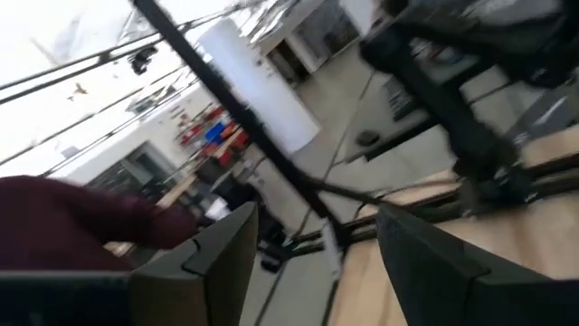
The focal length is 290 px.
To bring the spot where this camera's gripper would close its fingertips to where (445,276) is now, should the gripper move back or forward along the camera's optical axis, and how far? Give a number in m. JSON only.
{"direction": "back", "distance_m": 0.043}

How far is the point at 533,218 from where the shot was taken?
0.505 metres

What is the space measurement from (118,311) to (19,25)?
3.769 meters

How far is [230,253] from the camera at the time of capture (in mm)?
74

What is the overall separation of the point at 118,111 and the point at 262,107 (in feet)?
7.679

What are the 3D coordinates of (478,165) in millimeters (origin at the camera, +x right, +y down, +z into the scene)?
(346, 3, 533)

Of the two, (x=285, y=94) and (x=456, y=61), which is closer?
(x=456, y=61)

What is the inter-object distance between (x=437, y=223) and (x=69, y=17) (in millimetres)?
3839

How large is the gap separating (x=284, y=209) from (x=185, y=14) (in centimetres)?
266.6

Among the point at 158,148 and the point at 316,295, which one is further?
the point at 158,148

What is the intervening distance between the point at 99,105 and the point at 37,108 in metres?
0.794

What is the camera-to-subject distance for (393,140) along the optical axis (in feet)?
3.225

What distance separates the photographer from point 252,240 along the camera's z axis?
0.096 meters

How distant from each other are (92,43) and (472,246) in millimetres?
4433

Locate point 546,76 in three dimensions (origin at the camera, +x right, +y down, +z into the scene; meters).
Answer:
(0.303, -0.102, 0.341)

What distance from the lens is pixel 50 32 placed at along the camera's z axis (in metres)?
2.920

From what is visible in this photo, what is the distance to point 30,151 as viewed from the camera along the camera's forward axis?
408.2 cm

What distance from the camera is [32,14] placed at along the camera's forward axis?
8.698ft

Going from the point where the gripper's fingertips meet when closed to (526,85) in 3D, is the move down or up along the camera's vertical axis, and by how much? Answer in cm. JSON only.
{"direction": "up", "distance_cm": 11.6}

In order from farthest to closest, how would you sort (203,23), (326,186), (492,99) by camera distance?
1. (203,23)
2. (492,99)
3. (326,186)

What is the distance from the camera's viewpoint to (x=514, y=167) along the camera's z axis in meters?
0.545

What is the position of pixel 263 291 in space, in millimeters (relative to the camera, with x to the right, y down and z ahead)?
(-206, 1022, 2345)

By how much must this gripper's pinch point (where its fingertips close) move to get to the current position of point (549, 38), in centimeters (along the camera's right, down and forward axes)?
(28.1, -15.9, 21.7)

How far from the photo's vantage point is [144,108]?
15.518 ft

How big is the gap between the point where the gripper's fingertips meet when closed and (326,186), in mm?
602

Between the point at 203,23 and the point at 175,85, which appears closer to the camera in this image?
the point at 203,23

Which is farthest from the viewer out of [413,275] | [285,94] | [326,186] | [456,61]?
[285,94]
